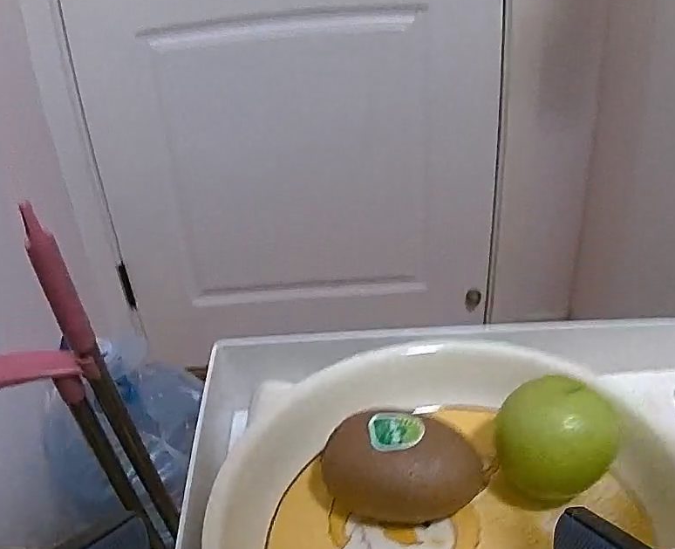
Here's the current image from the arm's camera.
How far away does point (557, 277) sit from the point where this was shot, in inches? It's roughly 53.2 in from the lens.
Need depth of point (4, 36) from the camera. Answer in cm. Around 92.3 cm.
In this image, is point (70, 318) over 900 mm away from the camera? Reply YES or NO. NO
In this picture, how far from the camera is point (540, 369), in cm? Its depth is about 28.9 cm.
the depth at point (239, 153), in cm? Somewhere near 117.6 cm.
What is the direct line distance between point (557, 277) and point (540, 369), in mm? Somewhere around 1128 mm.
